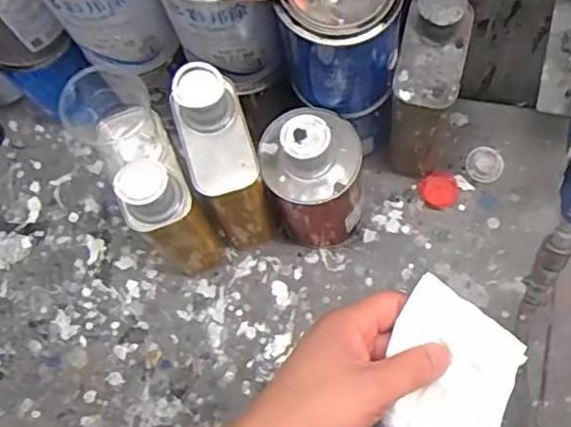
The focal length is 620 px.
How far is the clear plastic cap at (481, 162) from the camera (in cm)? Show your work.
Opposite edges: (463, 164), (505, 164)
Actual span ≈ 5.0 cm
Apparent span = 505 - 463 = 42 px
Depth = focal length * actual span / apparent span = 620 * 5.0 / 42 = 73.8 cm
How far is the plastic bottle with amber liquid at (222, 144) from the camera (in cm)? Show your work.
Opposite edges: (195, 61), (245, 247)
Actual span ≈ 19.8 cm
Apparent span = sqrt((245 - 195)^2 + (247 - 61)^2) = 193 px
Depth = focal length * actual span / apparent span = 620 * 19.8 / 193 = 63.6 cm
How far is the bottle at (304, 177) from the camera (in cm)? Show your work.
Opposite edges: (310, 107), (310, 247)
Actual span ≈ 14.7 cm
Apparent span = 247 - 107 = 140 px
Depth = focal length * actual span / apparent span = 620 * 14.7 / 140 = 65.1 cm
